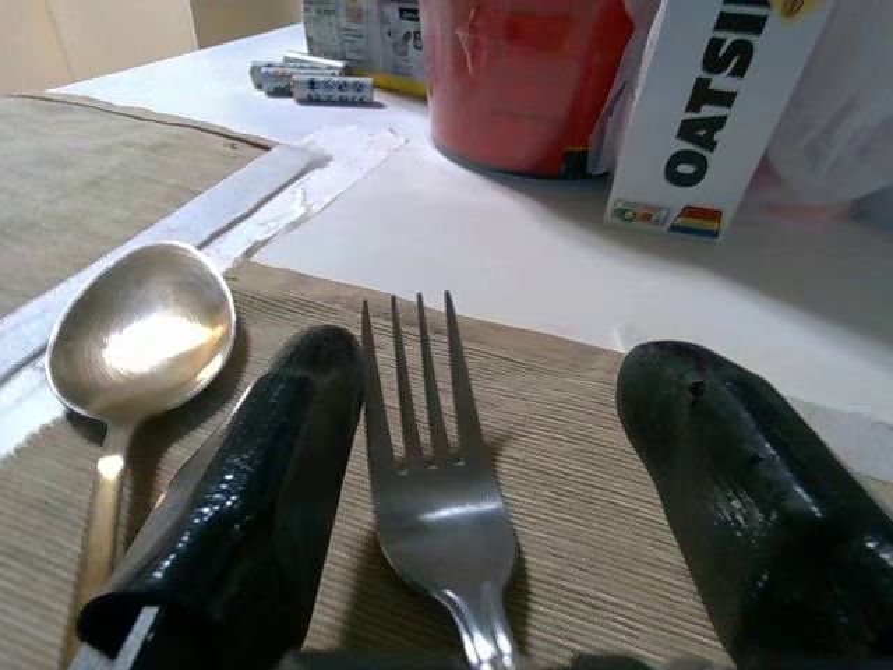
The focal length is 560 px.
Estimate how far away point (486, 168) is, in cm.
25.4
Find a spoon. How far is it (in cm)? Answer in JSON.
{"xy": [141, 328], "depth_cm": 14.2}
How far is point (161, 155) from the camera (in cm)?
24.3
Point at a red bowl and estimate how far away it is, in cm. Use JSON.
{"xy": [523, 78], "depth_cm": 22.1}
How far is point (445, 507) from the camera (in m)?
0.110
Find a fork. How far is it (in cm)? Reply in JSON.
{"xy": [433, 487], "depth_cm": 11.4}
